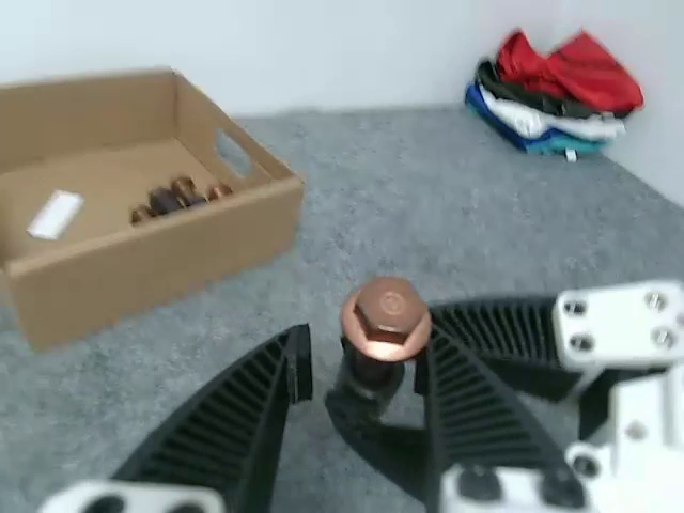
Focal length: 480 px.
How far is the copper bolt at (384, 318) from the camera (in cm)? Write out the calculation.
Actual size: about 2.0 cm
Opposite edges: (361, 287), (411, 356)
Size in pixels = sqrt((411 - 361)^2 + (356 - 287)^2) = 85 px
Depth = focal length * actual size / size in pixels = 480 * 2.0 / 85 = 11.3 cm
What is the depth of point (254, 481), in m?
0.084
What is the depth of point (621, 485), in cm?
9.9
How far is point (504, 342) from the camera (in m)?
0.139
